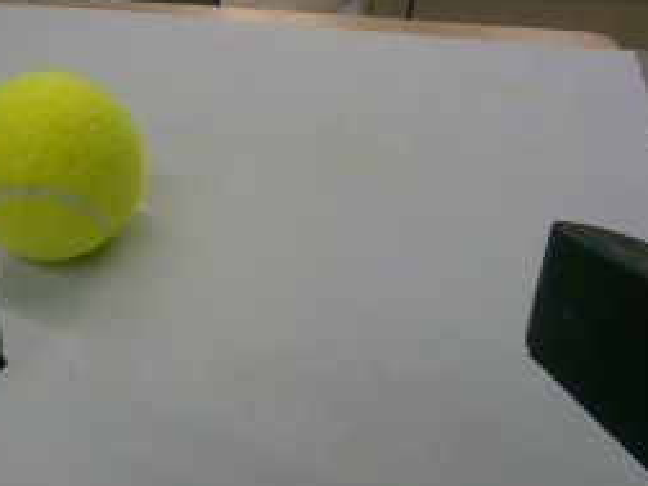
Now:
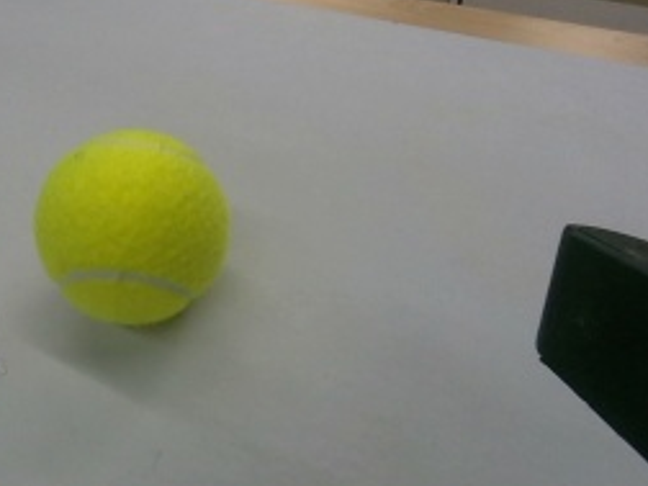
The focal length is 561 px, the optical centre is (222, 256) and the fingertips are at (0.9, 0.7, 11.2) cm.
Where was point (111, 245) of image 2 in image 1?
[18, 159]
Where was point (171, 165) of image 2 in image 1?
[76, 90]
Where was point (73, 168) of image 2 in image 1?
out of view
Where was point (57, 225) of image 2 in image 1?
out of view
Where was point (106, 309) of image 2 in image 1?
[20, 232]
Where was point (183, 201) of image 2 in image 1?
[89, 121]
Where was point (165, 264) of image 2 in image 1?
[73, 177]
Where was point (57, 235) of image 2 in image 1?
out of view
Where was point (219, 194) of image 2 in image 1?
[130, 125]
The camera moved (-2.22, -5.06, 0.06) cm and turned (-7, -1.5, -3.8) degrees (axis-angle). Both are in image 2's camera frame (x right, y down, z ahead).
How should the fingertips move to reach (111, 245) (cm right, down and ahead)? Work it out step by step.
Same point in image 1: (18, 159)
Lens distortion: small
With the camera's turn undone = (18, 159) rotated by (7, 1.5, 3.8) degrees = (38, 74)
Disparity in y = 74 - 245 = -171 px
Pixels from centre = 74 - 256 = -182 px
Depth = (focal length · move down - pixels from centre · move ahead) / disparity = (561 · (-5.06) - (-182) · 0.06) / (-171) = (-2838.66 - (-10.92)) / (-171) = -2827.74 / (-171) = 16.5 cm
Right of the camera = (x - centre x) · depth / focal length = (111 - 222) · 16.5 / 561 = -3.3 cm
Down from the camera = (y - centre y) · depth / focal length = (245 - 256) · 16.5 / 561 = -0.3 cm
From the fingertips = (right, down, depth) - fingertips = (-3.3, -0.3, 16.5) - (0.9, 0.7, 11.2) = (-4.2, -1.0, 5.3) cm
Would the fingertips close on that exact spot? no
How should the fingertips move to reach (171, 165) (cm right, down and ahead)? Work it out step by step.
Same point in image 1: (76, 90)
Lens distortion: small
With the camera's turn undone = (76, 90) rotated by (7, 1.5, 3.8) degrees = (99, 4)
Disparity in y = 4 - 165 = -161 px
Pixels from centre = 4 - 256 = -252 px
Depth = (focal length · move down - pixels from centre · move ahead) / disparity = (561 · (-5.06) - (-252) · 0.06) / (-161) = (-2838.66 - (-15.12)) / (-161) = -2823.54 / (-161) = 17.5 cm
Right of the camera = (x - centre x) · depth / focal length = (171 - 222) · 17.5 / 561 = -1.6 cm
Down from the camera = (y - centre y) · depth / focal length = (165 - 256) · 17.5 / 561 = -2.8 cm
From the fingertips = (right, down, depth) - fingertips = (-1.6, -2.8, 17.5) - (0.9, 0.7, 11.2) = (-2.5, -3.5, 6.3) cm
Would the fingertips close on that exact spot? no
